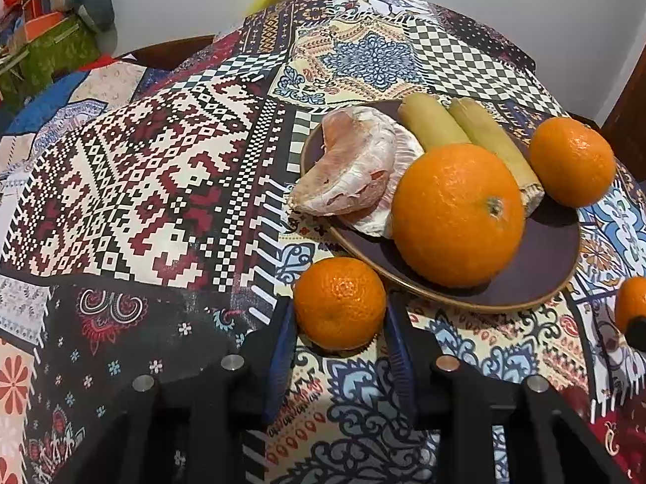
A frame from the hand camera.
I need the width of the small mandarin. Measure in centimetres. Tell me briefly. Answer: Measured across, the small mandarin comes to 3.4 cm.
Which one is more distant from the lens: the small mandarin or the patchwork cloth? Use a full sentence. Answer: Depth comparison of the small mandarin and the patchwork cloth: the farther is the patchwork cloth.
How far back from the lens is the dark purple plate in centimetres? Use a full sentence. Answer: The estimated depth of the dark purple plate from the camera is 14.8 cm.
